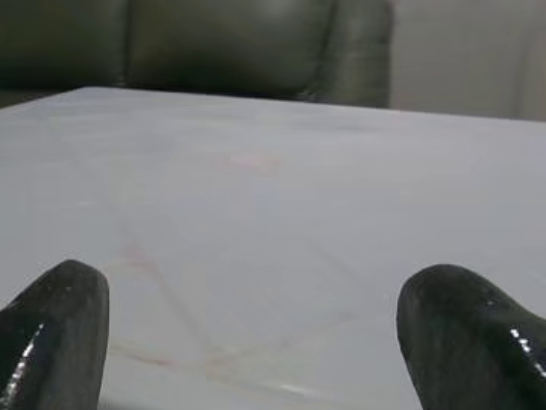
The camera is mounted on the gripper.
[request] How far away from the viewer does pixel (191, 128) sit? [centimetres] Roughly is fine. Tell me briefly.
[reply] Close to 75 cm.
[request] please estimate depth for pixel (205, 351)
[centimetres] Roughly is fine. Answer in a sentence.
[reply] Its depth is about 24 cm.
[request] I'm wondering how far pixel (191, 128) is from pixel (205, 351). [centimetres] Roughly is fine. Tell me briefly.
[reply] Estimated: 53 cm.
[request] I'd like the distance from the camera to pixel (207, 392). [centimetres] Roughly is fine. Tell me briefly.
[reply] 21 cm or so.
[request] How far is pixel (207, 392) to pixel (254, 202)? [centimetres] Roughly is fine. Tell me briefly.
[reply] Roughly 25 cm in a straight line.
[request] How far back from the lens is pixel (340, 299)? [centimetres] Roughly is fine. Tell me briefly.
[reply] 30 cm or so.
